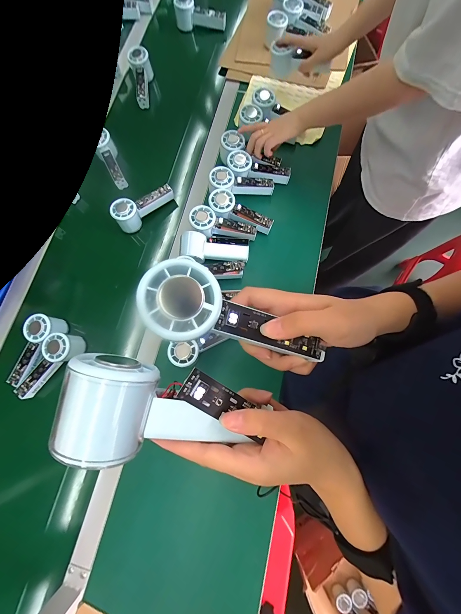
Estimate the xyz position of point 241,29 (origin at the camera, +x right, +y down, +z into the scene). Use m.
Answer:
(0.027, -0.725, 0.680)

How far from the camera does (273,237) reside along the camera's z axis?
593 mm

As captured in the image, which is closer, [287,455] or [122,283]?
[287,455]

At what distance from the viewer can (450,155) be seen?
45.6 cm

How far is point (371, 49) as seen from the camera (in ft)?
3.477

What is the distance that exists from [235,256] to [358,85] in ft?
1.151

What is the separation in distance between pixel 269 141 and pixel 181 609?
2.902 feet

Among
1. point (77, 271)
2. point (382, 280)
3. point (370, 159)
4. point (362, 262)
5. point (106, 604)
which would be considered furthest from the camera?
point (382, 280)

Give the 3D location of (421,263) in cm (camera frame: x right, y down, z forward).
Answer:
(89.2, -20.4, 121.8)

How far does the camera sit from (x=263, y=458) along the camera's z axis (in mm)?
184

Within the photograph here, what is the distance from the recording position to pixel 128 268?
76.0 cm

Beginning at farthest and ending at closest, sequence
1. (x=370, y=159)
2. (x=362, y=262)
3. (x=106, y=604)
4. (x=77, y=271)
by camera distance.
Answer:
(x=362, y=262) > (x=77, y=271) > (x=370, y=159) > (x=106, y=604)

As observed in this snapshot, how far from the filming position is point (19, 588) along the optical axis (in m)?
0.540

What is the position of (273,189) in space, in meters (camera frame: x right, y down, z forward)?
(0.100, -0.272, 0.604)

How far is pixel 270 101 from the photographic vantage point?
0.613m

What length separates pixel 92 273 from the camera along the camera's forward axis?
2.355ft

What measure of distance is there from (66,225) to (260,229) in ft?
1.606

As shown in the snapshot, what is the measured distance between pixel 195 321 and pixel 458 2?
1.474 feet

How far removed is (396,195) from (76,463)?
2.274 feet

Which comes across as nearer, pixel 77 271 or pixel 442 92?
pixel 442 92

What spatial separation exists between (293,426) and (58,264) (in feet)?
2.330

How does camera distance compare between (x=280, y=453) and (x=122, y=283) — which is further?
(x=122, y=283)

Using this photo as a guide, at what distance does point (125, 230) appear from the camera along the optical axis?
0.615 metres
